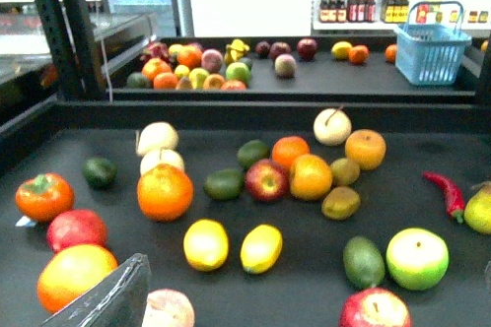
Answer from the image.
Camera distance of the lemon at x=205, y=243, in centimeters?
58.1 cm
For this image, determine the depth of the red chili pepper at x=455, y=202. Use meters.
0.718 m
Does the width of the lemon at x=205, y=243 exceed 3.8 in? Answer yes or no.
No
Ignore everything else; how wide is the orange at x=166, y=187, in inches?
3.7 in
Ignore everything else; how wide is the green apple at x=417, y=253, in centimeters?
8.3 cm
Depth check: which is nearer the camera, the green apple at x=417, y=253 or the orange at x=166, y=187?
The green apple
